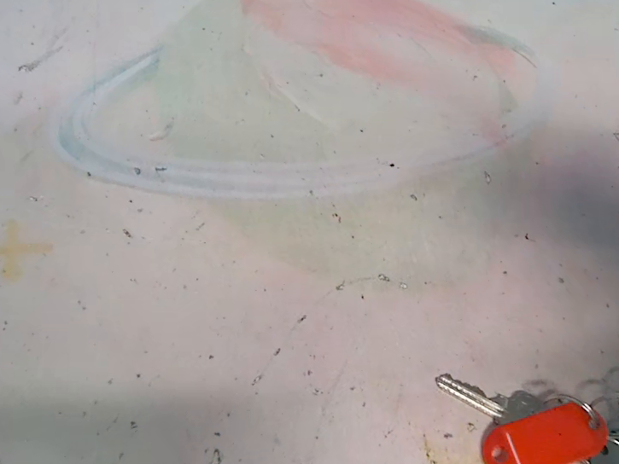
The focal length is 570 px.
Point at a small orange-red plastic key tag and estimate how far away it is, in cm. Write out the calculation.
Pixel: (536, 443)
Edges: (484, 461), (601, 422)
Size in pixels = √((601 − 484)² + (461 − 422)²) = 123 px
Physical size ≈ 5.0 cm
Depth = focal length × physical size ÷ size in pixels = 570 × 5.0 ÷ 123 = 23.2 cm
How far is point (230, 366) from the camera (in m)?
0.209
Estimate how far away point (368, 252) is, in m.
0.250
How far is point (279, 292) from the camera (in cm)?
22.8
